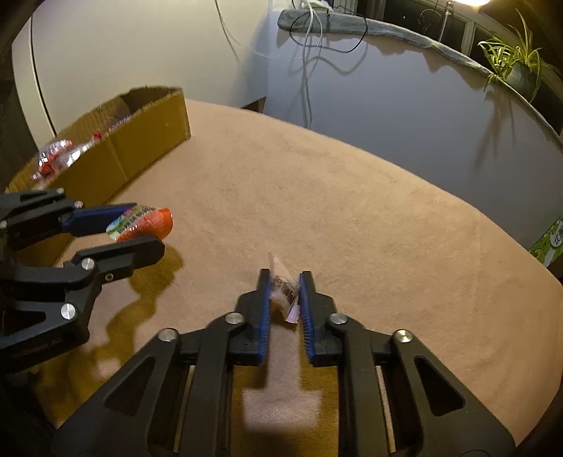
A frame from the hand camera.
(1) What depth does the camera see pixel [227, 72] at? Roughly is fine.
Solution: 47 cm.
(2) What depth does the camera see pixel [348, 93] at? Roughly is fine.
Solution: 52 cm.
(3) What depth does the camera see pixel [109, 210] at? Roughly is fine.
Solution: 11 cm.
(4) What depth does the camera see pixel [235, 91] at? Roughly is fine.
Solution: 54 cm.
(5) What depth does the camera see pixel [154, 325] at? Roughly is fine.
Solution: 11 cm.
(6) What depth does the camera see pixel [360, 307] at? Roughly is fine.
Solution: 12 cm.
